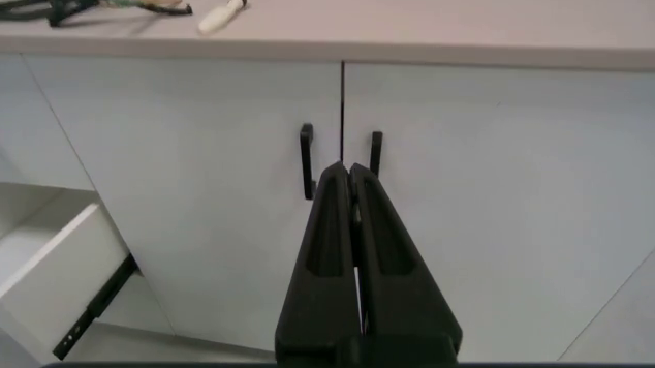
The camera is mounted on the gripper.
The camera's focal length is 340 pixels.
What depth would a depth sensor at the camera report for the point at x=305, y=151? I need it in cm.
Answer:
Maybe 39.4cm.
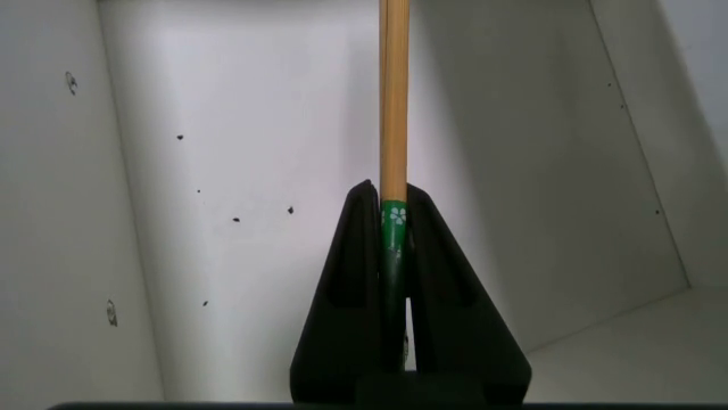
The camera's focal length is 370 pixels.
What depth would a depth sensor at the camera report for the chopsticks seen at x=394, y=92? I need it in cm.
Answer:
Maybe 10.2cm.
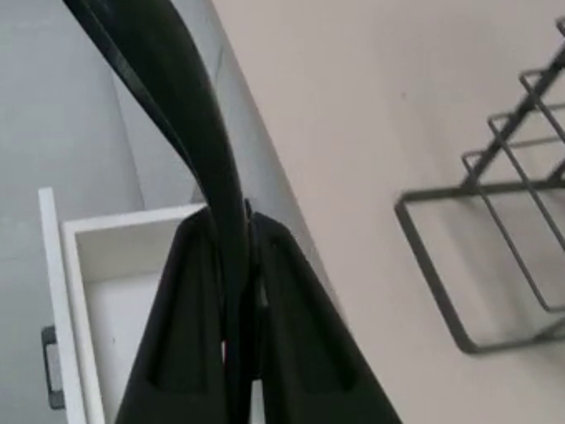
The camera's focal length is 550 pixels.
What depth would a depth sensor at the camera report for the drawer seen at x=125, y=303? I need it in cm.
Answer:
Maybe 72.9cm.
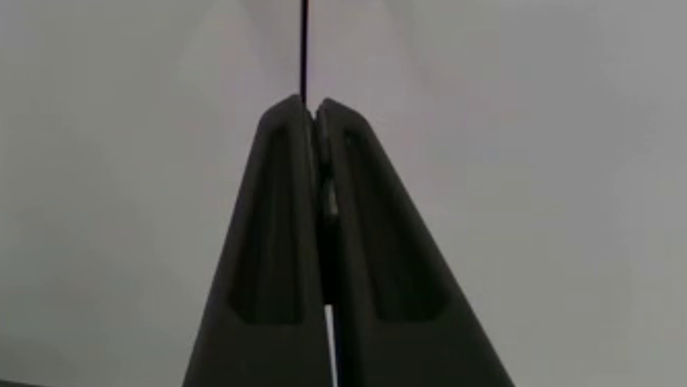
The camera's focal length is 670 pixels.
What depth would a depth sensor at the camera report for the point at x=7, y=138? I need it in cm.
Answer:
Maybe 43.8cm.
